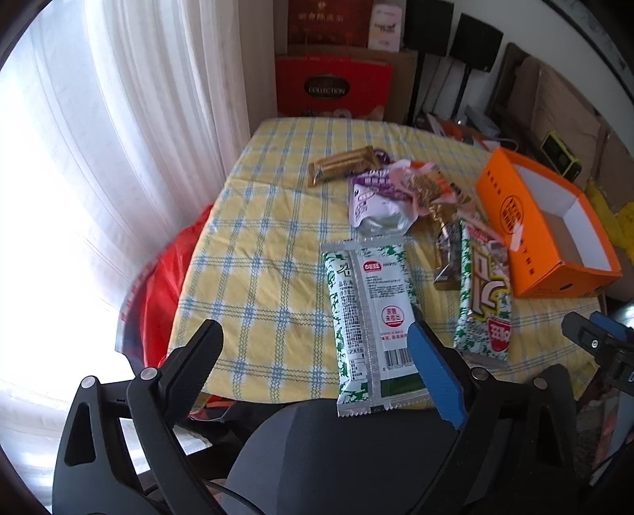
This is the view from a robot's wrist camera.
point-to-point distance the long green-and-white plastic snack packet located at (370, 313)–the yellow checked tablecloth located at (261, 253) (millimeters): 112
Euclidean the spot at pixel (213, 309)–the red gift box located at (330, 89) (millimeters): 589
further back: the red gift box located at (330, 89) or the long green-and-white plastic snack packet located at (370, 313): red gift box
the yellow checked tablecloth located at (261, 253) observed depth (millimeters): 222
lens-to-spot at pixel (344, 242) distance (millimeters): 223
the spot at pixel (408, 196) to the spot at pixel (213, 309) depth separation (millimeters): 30
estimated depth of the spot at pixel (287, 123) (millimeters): 359
